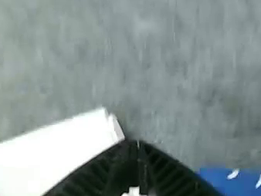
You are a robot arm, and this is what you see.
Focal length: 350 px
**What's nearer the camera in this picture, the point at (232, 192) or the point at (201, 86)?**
That would be the point at (232, 192).

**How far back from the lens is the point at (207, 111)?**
About 196 millimeters.

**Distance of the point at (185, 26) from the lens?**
Approximately 204 millimeters.

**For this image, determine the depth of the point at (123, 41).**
Roughly 206 millimeters from the viewpoint.

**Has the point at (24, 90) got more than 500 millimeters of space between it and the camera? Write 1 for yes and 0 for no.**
0

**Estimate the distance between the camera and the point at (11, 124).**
204 millimeters, roughly.

